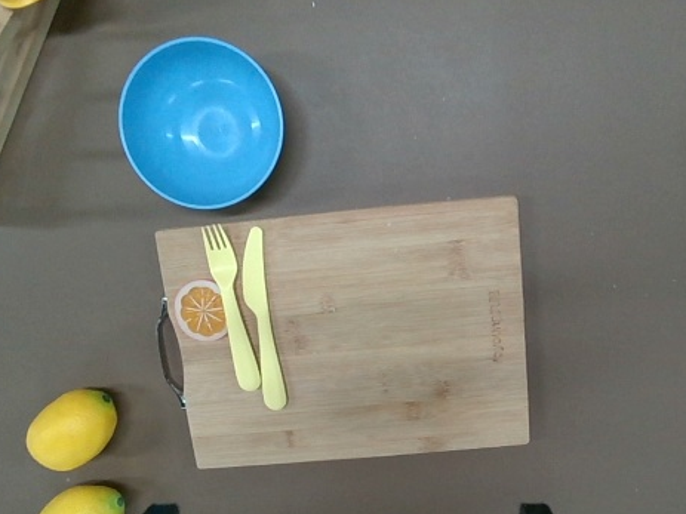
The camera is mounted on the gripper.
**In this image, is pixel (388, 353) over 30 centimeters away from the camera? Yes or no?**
yes

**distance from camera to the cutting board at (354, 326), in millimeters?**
It's 534 millimeters away.

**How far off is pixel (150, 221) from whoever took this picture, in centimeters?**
Maybe 55.5 centimeters.

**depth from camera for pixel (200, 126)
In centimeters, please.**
Roughly 52.6 centimeters from the viewpoint.

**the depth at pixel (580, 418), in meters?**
Close to 0.535 meters.

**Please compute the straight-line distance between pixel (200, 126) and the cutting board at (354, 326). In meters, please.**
The distance is about 0.225 meters.

